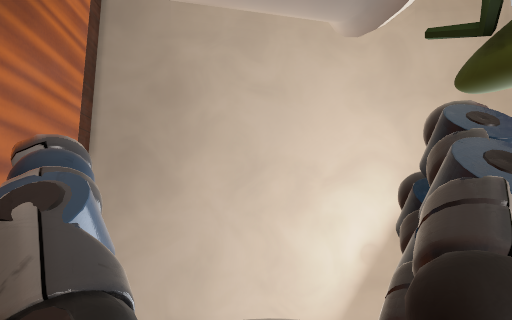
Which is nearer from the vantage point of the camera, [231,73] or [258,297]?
[258,297]

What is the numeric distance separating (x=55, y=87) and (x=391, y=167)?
1828 mm

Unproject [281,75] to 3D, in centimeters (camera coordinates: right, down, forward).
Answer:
(15.9, -52.8, 184.1)

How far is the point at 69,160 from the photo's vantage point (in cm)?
9.4

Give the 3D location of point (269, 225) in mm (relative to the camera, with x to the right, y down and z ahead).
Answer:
(78, 378, 1699)

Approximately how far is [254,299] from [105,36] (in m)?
1.812

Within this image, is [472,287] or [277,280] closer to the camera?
[472,287]

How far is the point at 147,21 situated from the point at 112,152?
85.6 centimetres

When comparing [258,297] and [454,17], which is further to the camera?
[454,17]

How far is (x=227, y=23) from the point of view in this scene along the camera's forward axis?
1.880 meters

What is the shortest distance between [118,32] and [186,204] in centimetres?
115.9

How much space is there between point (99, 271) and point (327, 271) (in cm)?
177.7

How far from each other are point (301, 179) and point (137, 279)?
1.079 m

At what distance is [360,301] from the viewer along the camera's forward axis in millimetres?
1654

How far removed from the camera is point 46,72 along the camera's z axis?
0.228m

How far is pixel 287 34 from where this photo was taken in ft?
6.183

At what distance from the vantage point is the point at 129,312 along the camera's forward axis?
2.40 inches

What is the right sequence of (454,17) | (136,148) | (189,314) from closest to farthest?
(189,314), (136,148), (454,17)

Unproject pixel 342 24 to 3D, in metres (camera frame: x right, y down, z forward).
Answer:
(0.050, -0.078, 0.170)

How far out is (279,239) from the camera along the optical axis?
1689 mm

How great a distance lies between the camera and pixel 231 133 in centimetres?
177.3

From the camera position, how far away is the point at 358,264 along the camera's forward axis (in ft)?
5.527

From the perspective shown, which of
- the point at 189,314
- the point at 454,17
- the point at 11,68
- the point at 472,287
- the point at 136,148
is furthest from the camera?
the point at 454,17
